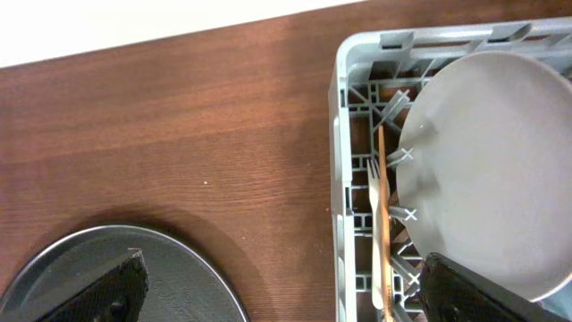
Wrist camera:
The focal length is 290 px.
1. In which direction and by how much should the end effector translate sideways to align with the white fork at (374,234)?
9.8 cm to the right
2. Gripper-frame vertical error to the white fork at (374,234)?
13.6 cm down
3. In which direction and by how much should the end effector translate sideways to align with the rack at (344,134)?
5.4 cm to the right
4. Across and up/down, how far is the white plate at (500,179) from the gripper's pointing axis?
16.5 cm to the right; 3.4 cm down
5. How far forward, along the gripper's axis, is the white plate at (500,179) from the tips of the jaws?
12.3 cm
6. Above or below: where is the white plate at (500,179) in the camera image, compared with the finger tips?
above
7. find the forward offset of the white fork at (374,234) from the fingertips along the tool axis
18.5 cm
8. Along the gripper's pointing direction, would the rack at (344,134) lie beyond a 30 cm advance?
no
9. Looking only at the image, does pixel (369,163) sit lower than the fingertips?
no
